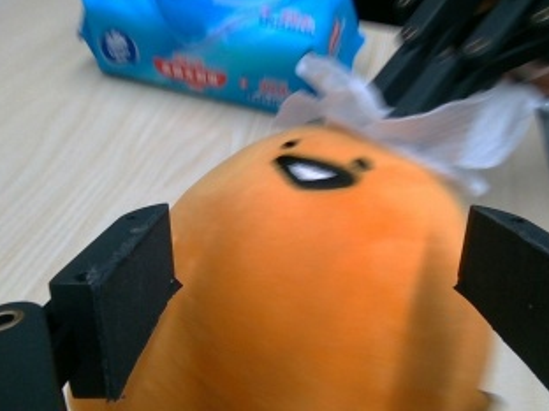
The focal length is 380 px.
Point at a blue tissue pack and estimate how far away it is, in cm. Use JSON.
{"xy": [213, 44], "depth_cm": 27.2}
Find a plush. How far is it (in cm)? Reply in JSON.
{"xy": [317, 318], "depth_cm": 10.4}
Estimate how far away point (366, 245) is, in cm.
11.1
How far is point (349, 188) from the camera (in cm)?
11.9
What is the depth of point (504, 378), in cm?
18.1
